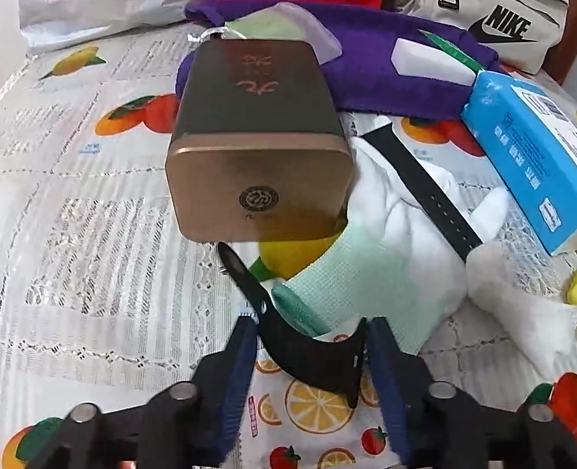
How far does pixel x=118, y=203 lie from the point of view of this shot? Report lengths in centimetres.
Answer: 18.5 centimetres
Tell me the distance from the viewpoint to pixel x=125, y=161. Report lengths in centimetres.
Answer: 20.6 centimetres
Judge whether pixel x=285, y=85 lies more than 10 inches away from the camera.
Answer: No
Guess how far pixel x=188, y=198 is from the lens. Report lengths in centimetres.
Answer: 14.9 centimetres
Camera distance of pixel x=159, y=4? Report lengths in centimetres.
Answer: 31.7 centimetres
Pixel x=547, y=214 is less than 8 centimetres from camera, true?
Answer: No
